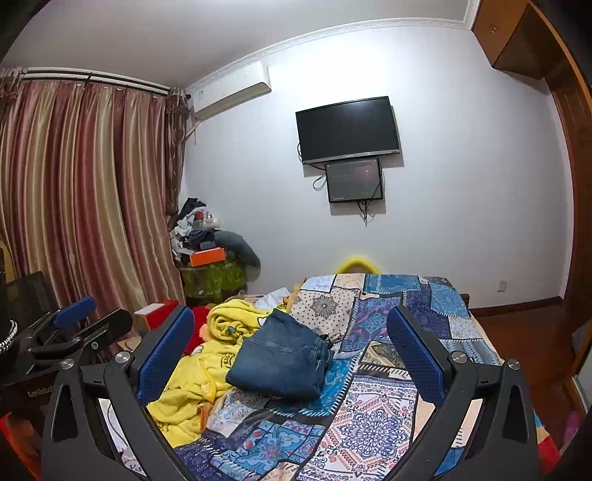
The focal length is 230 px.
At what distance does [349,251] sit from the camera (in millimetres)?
1723

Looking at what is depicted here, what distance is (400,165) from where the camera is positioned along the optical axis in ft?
4.687

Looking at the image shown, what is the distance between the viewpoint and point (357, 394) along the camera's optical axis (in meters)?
0.419

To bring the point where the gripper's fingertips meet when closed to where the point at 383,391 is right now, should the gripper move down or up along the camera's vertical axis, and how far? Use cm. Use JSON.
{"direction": "down", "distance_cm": 29.4}

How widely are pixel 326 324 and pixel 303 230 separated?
111.4cm

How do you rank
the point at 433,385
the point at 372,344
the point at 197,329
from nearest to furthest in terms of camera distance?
the point at 433,385
the point at 372,344
the point at 197,329

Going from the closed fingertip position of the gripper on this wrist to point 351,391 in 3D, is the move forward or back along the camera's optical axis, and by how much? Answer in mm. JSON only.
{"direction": "forward", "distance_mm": 306}

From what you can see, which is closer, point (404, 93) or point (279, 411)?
point (279, 411)

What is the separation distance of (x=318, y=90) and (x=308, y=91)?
0.080 meters

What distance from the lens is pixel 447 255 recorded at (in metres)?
1.402

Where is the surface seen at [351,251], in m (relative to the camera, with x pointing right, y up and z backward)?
(0.481, -0.050, -1.712)

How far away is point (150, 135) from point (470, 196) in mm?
2795

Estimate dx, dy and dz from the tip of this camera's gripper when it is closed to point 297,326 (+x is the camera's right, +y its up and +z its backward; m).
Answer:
(0.025, -0.204, -0.509)

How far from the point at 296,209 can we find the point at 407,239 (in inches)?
35.21

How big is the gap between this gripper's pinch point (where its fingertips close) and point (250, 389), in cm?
47.0

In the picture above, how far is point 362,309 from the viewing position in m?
0.822

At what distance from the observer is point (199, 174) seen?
2.179 metres

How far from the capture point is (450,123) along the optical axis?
3.879 ft

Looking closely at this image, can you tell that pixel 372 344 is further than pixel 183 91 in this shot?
No

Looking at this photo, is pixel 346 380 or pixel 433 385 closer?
pixel 433 385

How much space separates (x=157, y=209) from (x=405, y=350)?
2.160 m

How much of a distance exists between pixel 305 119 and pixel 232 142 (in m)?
0.755

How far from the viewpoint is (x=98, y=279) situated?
1260 millimetres

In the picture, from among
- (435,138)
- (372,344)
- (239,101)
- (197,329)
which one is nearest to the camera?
(372,344)

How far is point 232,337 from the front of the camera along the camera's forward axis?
0.723m

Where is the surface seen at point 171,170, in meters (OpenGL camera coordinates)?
(-1.184, 0.748, -2.016)

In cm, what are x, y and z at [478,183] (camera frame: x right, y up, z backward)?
(138.1, 44.6, -119.0)
